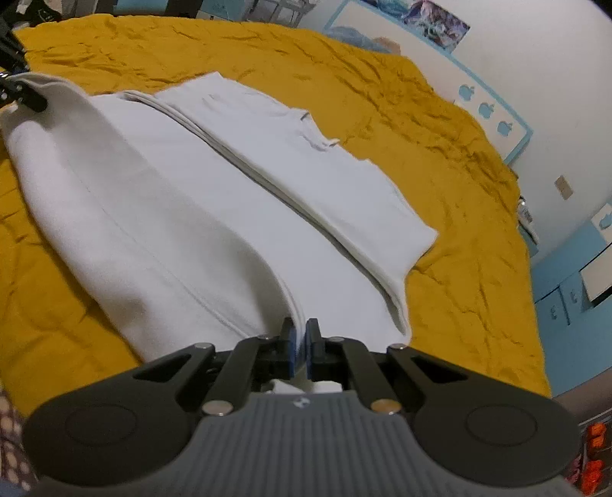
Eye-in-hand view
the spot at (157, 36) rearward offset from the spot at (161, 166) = 26 cm
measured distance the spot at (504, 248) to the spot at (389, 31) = 165 cm
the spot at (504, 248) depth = 66 cm
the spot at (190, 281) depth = 15 cm
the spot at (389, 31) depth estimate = 138 cm
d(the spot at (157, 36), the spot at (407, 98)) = 113 cm
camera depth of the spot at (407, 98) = 117 cm
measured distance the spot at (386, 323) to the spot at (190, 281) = 20 cm
